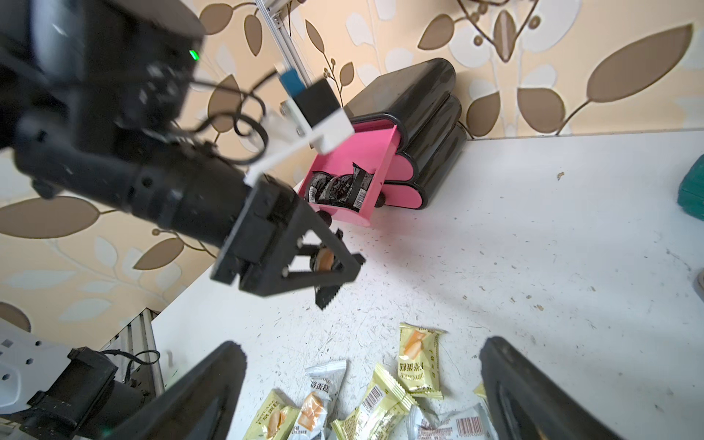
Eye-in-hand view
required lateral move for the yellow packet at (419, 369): right
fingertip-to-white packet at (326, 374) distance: 26.6 cm
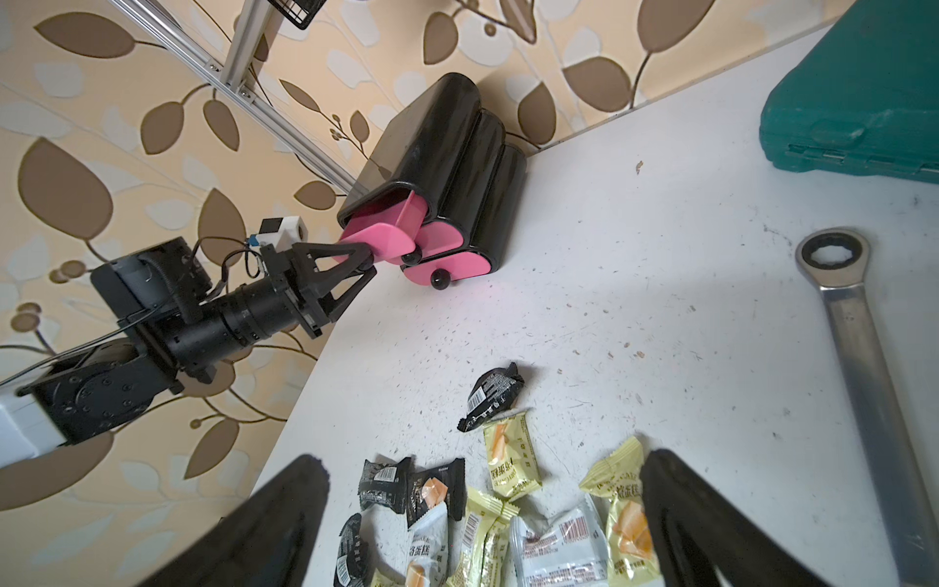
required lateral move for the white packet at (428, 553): left
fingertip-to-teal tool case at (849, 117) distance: 31.4 cm
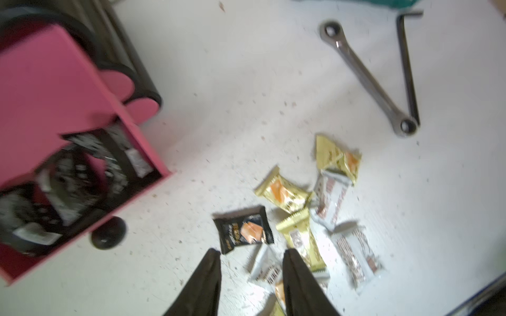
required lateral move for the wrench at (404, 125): right
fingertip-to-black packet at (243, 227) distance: 17.5 cm
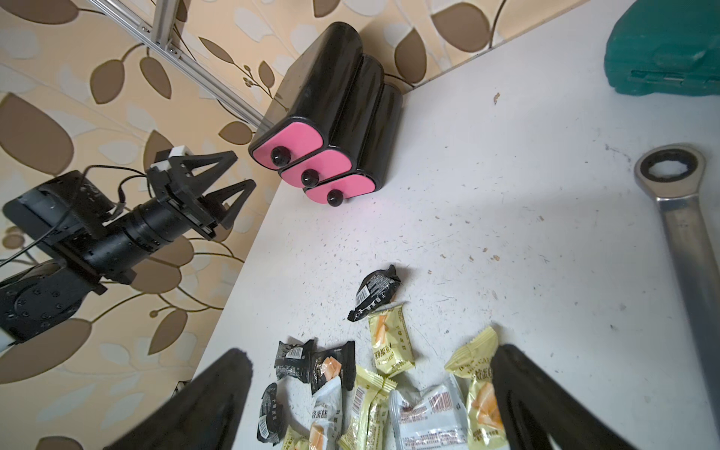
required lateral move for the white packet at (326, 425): left
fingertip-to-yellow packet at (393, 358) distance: 19.8 cm
